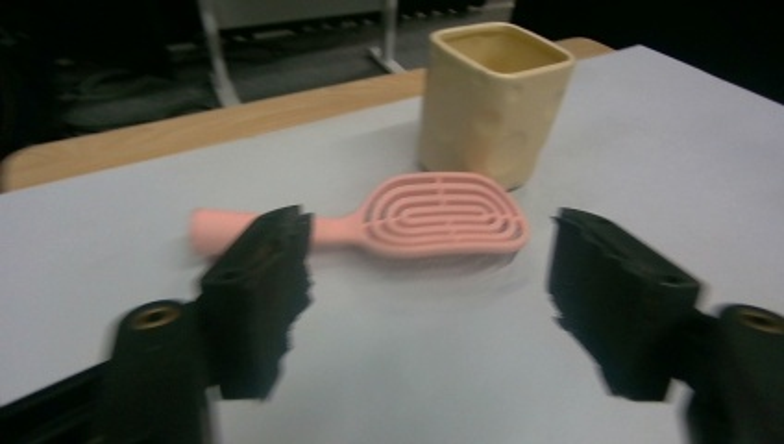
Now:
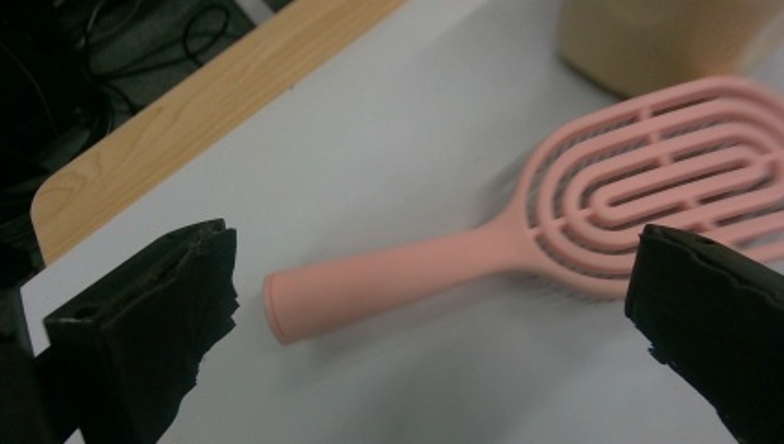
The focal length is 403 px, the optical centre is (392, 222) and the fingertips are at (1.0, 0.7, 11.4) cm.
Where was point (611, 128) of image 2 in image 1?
[420, 183]
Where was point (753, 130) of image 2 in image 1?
[488, 201]
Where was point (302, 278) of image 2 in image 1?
[216, 214]
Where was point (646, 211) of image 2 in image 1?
[426, 222]
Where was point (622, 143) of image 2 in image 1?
[423, 190]
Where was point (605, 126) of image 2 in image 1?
[417, 181]
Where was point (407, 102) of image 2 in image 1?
[321, 160]
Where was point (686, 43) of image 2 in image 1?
[462, 151]
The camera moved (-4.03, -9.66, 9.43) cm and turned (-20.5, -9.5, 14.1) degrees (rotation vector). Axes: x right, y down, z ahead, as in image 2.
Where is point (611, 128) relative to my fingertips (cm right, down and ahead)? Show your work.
Same point in image 1: (420, 183)
Lens distortion: small
Corrected for the turn = (420, 183) rotated by (20.5, 9.5, -14.1) degrees = (464, 7)
Parallax in x = 464 - 611 = -147 px
Pixels from centre = 464 - 392 = 72 px
Depth = (focal length · move right - pixels from centre · move ahead) / parallax = (403 · (-4.03) - 72 · 9.43) / (-147) = (-1624.09 - 678.96) / (-147) = -2303.05 / (-147) = 15.7 cm
Right of the camera = (x - centre x) · depth / focal length = (611 - 392) · 15.7 / 403 = 8.5 cm
Down from the camera = (y - centre y) · depth / focal length = (128 - 222) · 15.7 / 403 = -3.7 cm
From the fingertips = (right, down, depth) - fingertips = (8.5, -3.7, 15.7) - (1.0, 0.7, 11.4) = (7.5, -4.4, 4.3) cm
Between the fingers? no
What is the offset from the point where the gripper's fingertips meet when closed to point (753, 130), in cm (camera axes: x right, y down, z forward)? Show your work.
Same point in image 1: (488, 201)
Lens distortion: small
Corrected for the turn = (488, 201) rotated by (20.5, 9.5, -14.1) degrees = (547, 5)
Parallax in x = 547 - 753 = -206 px
Pixels from centre = 547 - 392 = 155 px
Depth = (focal length · move right - pixels from centre · move ahead) / parallax = (403 · (-4.03) - 155 · 9.43) / (-206) = (-1624.09 - 1461.65) / (-206) = -3085.74 / (-206) = 15.0 cm
Right of the camera ≈ 13.6 cm
Down from the camera ≈ -3.5 cm
From the fingertips = (right, down, depth) - fingertips = (13.6, -3.5, 15.0) - (1.0, 0.7, 11.4) = (12.6, -4.2, 3.6) cm
Between the fingers? no
